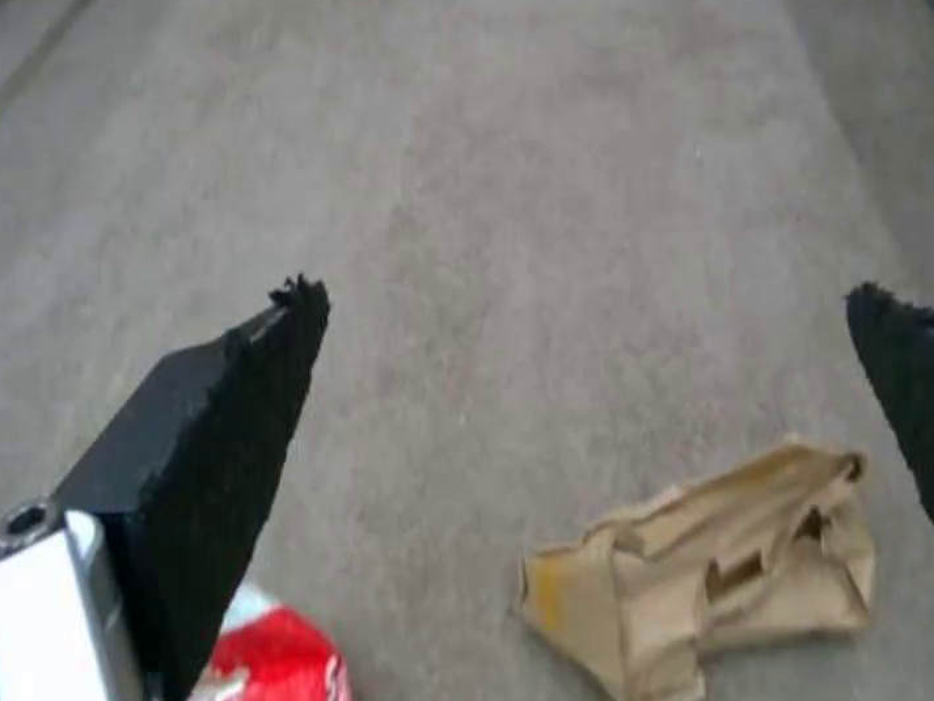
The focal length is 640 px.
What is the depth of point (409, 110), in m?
0.647
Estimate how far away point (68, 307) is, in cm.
55.5
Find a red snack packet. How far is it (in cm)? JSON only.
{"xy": [275, 676], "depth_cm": 31.1}
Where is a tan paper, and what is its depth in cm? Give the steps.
Location: (756, 556)
Opposite edges: (559, 650), (861, 514)
Size in pixels = √((861 - 559)² + (650 - 514)²) = 331 px
True size ≈ 15.6 cm
Distance = focal length · true size / size in pixels = 640 · 15.6 / 331 = 30.2 cm
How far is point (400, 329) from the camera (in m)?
0.483
